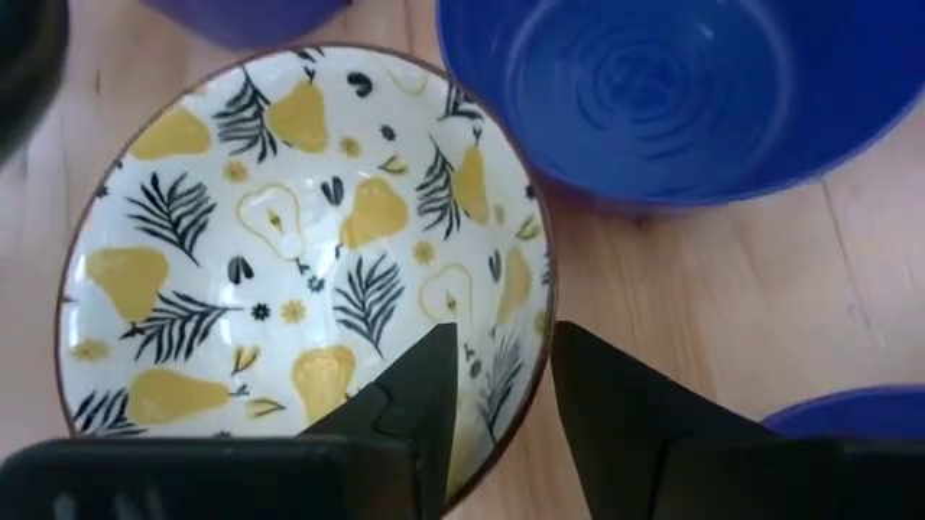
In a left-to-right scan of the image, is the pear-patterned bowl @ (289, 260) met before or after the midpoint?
before

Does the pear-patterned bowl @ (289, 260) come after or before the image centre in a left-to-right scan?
before

